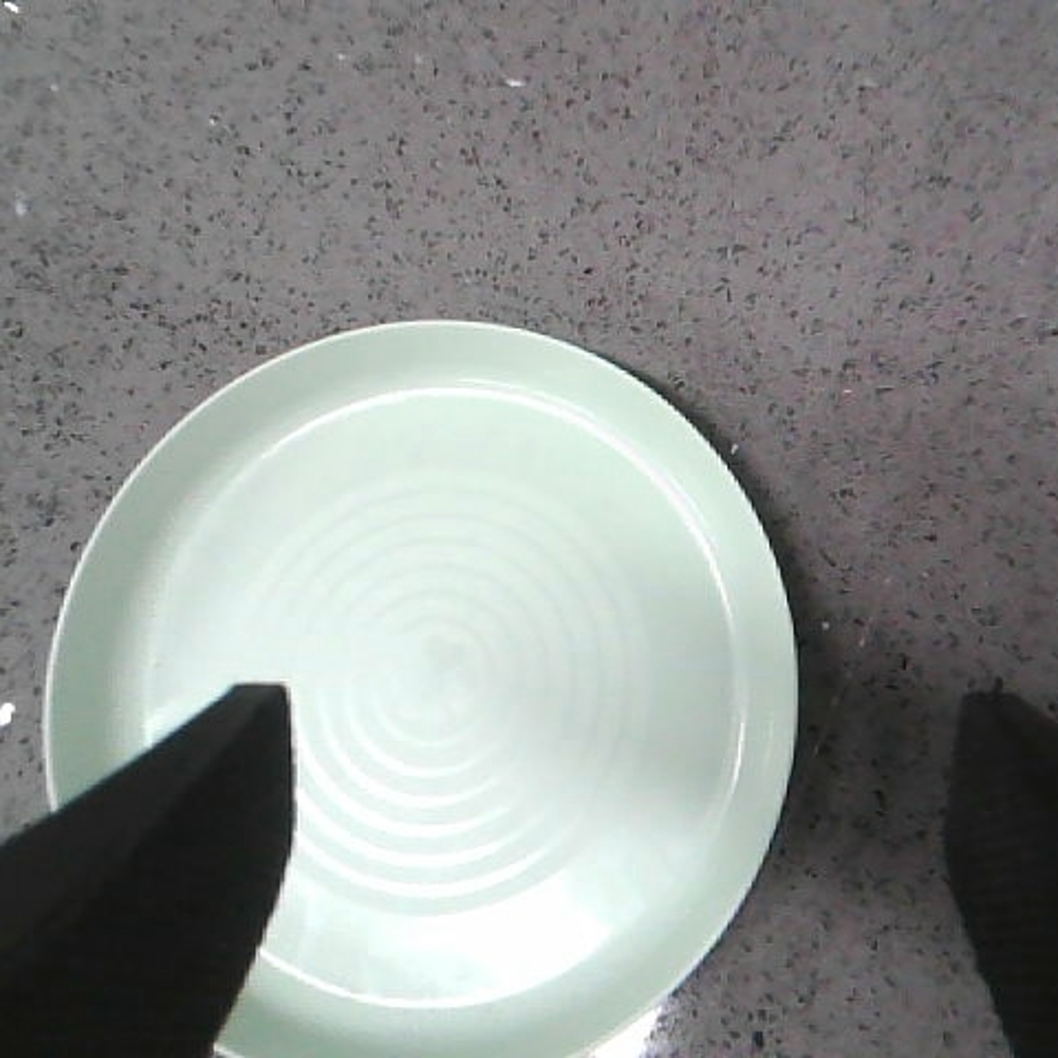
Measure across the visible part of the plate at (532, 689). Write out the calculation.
Actual size ≈ 18.6 cm
Edge pixels: (45, 689), (799, 689)
Size in the image = 799 - 45 = 754 px
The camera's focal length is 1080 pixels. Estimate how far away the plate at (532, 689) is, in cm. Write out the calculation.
Depth = focal length · actual size / size in the image = 1080 · 18.6 / 754 = 26.6 cm
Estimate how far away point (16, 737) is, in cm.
28.3
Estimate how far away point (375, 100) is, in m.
0.32
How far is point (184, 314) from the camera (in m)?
0.31
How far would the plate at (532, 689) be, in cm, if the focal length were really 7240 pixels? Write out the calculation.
Depth = focal length · actual size / size in the image = 7240 · 18.6 / 754 = 178.6 cm
